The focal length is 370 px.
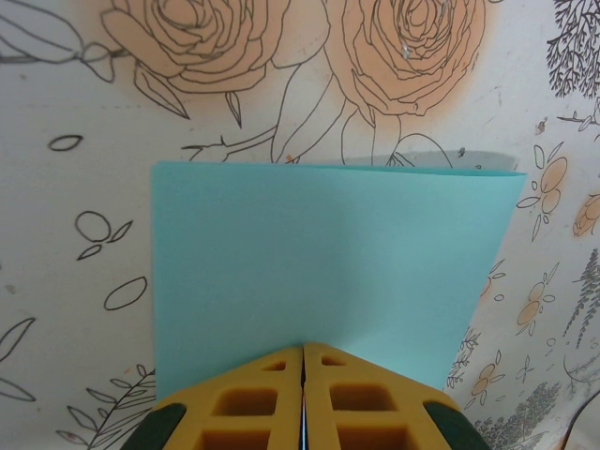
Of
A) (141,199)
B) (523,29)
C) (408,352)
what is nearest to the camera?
(141,199)

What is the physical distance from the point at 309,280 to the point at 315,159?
0.03m

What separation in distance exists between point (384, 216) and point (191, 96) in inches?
1.92

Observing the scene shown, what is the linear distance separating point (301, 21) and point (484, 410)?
180 mm

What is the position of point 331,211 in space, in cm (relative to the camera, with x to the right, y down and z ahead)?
(0.7, -0.3, 7.7)

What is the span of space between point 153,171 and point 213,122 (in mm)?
13

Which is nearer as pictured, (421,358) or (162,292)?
(162,292)

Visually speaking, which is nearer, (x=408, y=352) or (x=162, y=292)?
(x=162, y=292)

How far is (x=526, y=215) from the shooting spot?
118mm

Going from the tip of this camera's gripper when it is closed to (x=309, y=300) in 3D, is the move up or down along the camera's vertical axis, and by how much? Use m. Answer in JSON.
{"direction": "up", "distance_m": 0.018}

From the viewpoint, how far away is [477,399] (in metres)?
0.16

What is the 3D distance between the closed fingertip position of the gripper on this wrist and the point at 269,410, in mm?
22

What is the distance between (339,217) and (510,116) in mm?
56

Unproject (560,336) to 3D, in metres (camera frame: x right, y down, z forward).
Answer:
(0.127, 0.053, 0.175)

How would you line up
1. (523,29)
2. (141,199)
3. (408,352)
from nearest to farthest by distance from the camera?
(141,199) → (523,29) → (408,352)

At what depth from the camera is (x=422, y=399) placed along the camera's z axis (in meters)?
0.06

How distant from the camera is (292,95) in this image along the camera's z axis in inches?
2.58

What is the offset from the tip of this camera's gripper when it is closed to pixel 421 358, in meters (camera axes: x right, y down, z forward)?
(0.039, 0.008, 0.025)

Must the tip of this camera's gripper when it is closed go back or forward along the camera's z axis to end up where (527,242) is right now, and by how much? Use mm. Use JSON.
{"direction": "forward", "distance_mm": 31}

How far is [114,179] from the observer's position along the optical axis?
57 millimetres

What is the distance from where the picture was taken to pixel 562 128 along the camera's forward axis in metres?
0.11

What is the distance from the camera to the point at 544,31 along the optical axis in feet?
0.29

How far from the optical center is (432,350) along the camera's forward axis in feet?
0.39

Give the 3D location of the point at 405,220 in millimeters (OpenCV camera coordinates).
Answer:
(26, -1, 88)

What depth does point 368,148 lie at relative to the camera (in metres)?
0.08

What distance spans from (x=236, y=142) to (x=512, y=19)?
0.230 ft

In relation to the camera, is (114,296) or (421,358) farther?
(421,358)
